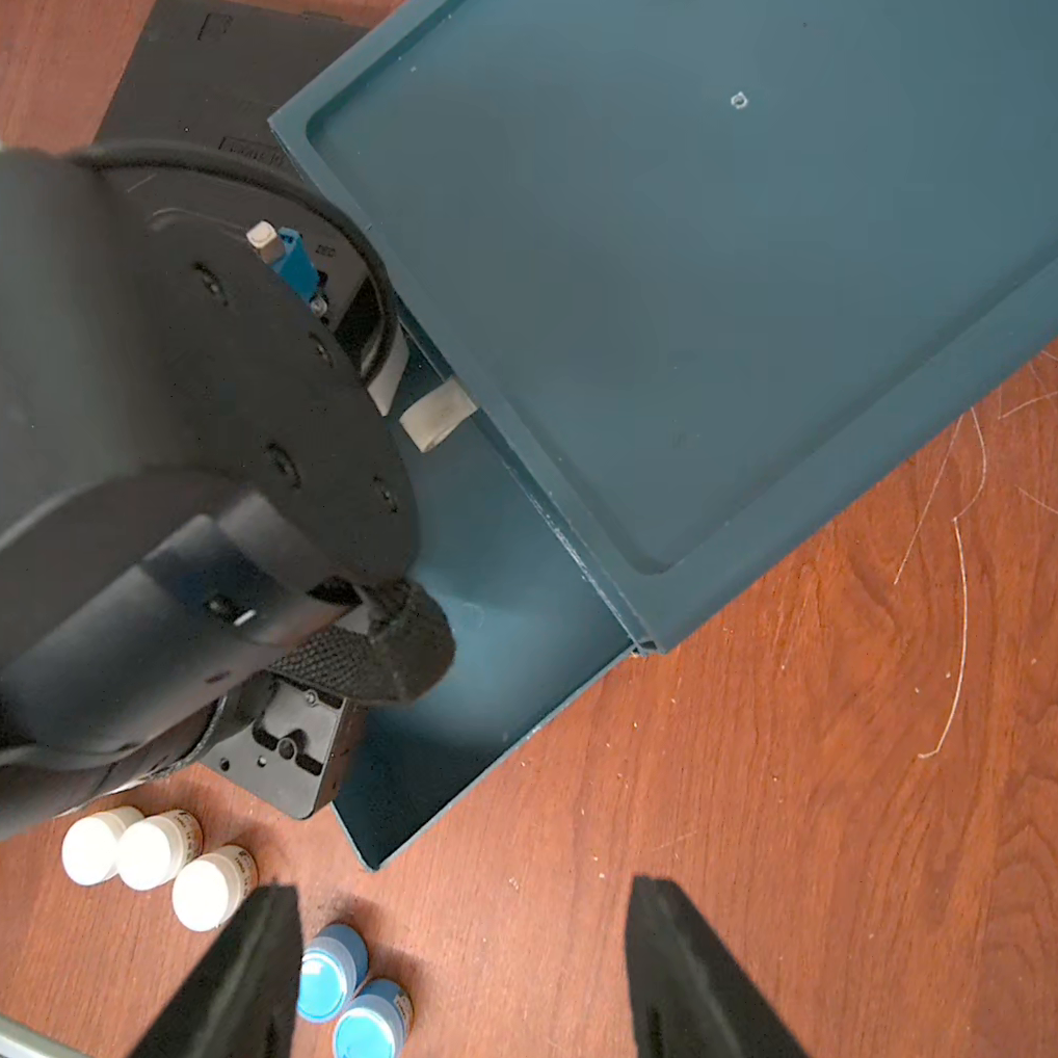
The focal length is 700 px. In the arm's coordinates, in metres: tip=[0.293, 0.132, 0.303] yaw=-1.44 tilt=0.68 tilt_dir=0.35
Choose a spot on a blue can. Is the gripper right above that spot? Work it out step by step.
Blue can: pixel (332, 958)
Spot straight below the gripper: (568, 748)
Offset right in the image ≈ -0.119 m
Offset up in the image ≈ -0.096 m
Image right, in the arm's axes = (cos(yaw), sin(yaw)) = (cos(-1.44), sin(-1.44)) = (0.130, -0.991)
Image up, in the arm's axes = (-sin(yaw), cos(yaw)) = (0.991, 0.130)
Move = offset right × image right + offset up × image up = -0.119 × (0.130, -0.991) + (-0.096) × (0.991, 0.130) = (-0.111, 0.105) m
Target = tip + move = (0.293, 0.132) + (-0.111, 0.105) = (0.182, 0.237) m
Length of the move = √((-0.111)² + 0.105²) = 0.153 m
Lined up (within 0.02 m)? 0.153 ≥ 0.02, so no
